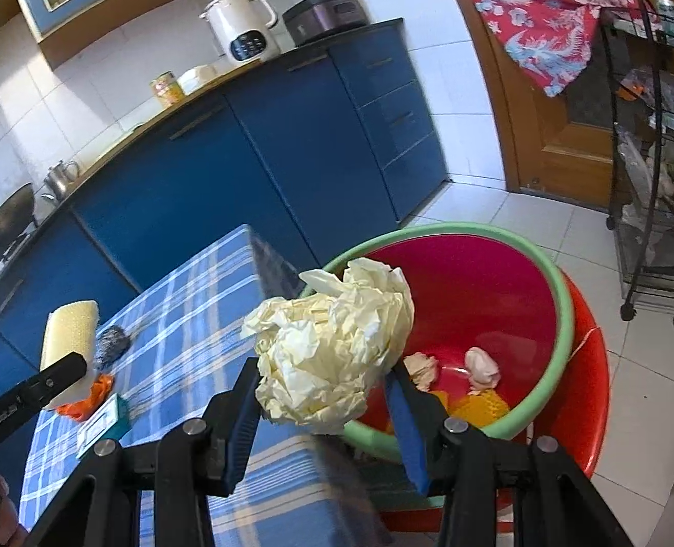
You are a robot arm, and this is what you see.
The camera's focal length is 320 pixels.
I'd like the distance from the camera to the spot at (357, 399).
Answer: 9.5 cm
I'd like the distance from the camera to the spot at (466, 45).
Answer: 83.5 cm
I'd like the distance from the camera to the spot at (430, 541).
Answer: 44.6 cm
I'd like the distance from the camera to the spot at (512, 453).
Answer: 6.6 cm
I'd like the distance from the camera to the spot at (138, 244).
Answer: 65.1 cm
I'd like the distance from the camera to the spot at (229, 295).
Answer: 35.3 cm
